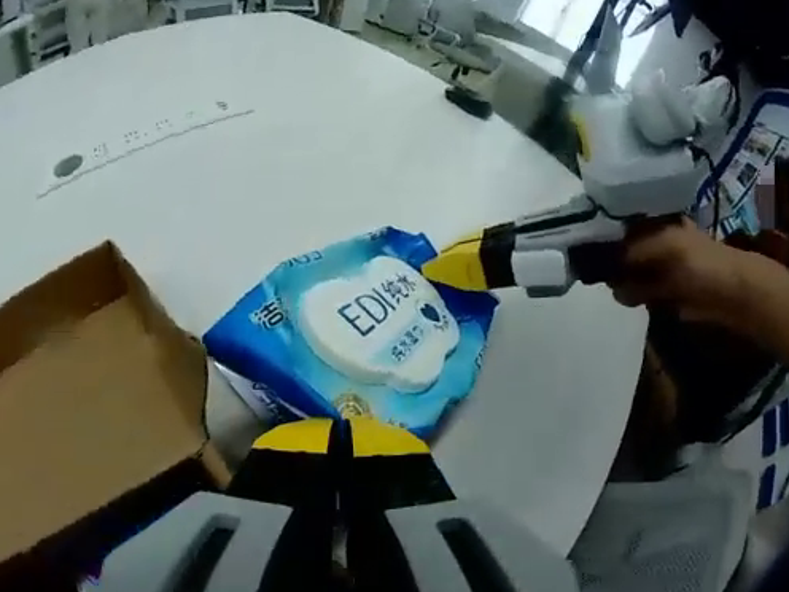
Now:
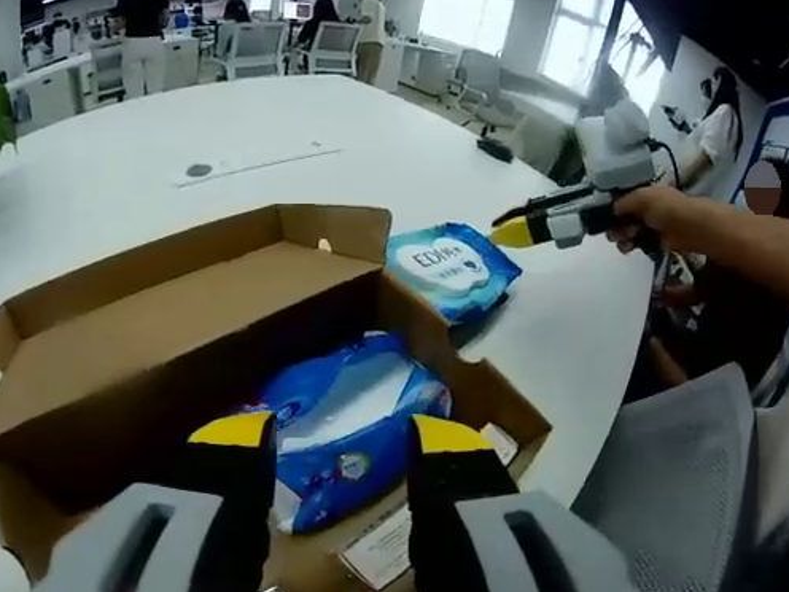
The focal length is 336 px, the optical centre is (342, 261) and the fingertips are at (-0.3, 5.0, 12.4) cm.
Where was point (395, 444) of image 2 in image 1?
out of view
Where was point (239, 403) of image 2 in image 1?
[84, 573]
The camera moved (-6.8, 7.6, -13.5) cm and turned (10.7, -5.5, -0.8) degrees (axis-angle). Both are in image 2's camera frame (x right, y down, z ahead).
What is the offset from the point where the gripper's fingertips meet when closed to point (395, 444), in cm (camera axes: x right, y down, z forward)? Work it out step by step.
Match in image 1: out of view, so can't triangulate
Depth by eye ≈ 16.9 cm
Right of the camera ≈ 3.0 cm
Down from the camera ≈ 10.4 cm
Offset = (right, down, depth) - fingertips = (3.0, 10.4, 16.9) - (-0.3, 5.0, 12.4) = (3.3, 5.4, 4.5) cm
Between the fingers? no
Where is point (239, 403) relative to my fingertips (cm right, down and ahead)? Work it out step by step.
Match in image 1: (84, 573)
Lens distortion: too large to triangulate
Depth by eye ≈ 19.4 cm
Right of the camera ≈ -6.6 cm
Down from the camera ≈ 9.0 cm
Offset = (right, down, depth) - fingertips = (-6.6, 9.0, 19.4) - (-0.3, 5.0, 12.4) = (-6.3, 4.0, 7.0) cm
Between the fingers? no
